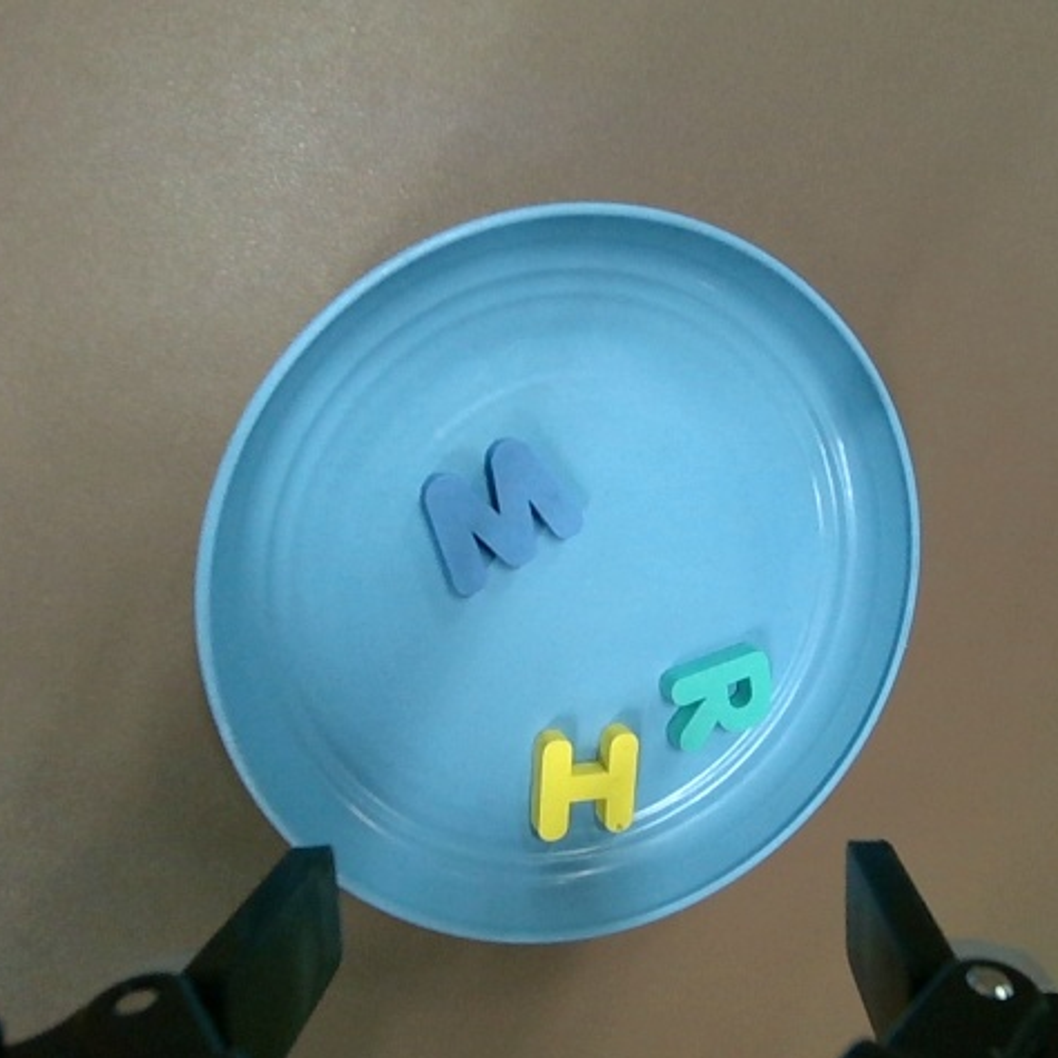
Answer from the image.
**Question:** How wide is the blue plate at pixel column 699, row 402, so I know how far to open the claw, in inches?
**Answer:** Approx. 7.6 inches.

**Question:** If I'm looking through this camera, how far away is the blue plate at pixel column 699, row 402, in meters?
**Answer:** Approx. 0.250 meters.

